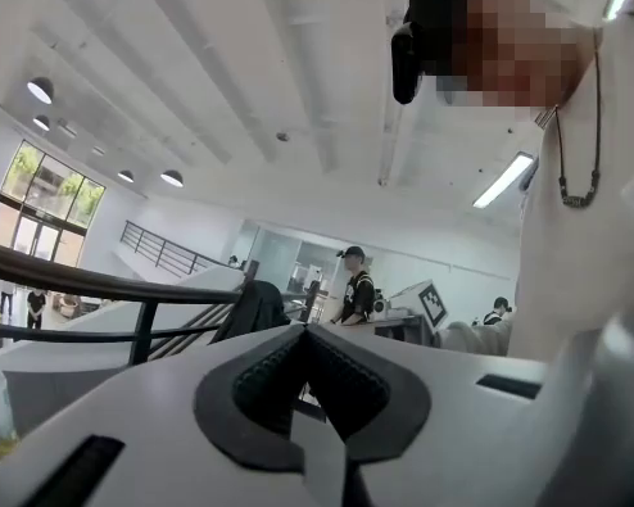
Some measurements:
Q1. Give me the depth of the point at column 363, row 82.
A. 4.96 m B. 1.84 m C. 1.12 m D. 3.02 m
A1. B

Q2. Quick one: depth of the point at column 451, row 342?
A. 0.27 m B. 0.38 m
A2. A

Q3. is the point at column 457, row 254 further away than 5 m from cam
A. No B. Yes
A3. A

Q4. what depth is the point at column 417, row 304 at
A. 0.13 m B. 0.49 m C. 0.25 m D. 0.07 m
A4. C

Q5. Which is the more distant of the point at column 299, row 173 and the point at column 388, row 68?
A. the point at column 299, row 173 B. the point at column 388, row 68
A5. A

Q6. How far is the point at column 272, row 263 from me, looking through this camera?
A. 25.70 m B. 2.47 m C. 11.78 m D. 5.40 m
A6. D

Q7. The point at column 272, row 263 to the point at column 457, row 254, how far?
A. 4.43 m B. 19.10 m C. 11.73 m D. 7.21 m
A7. A

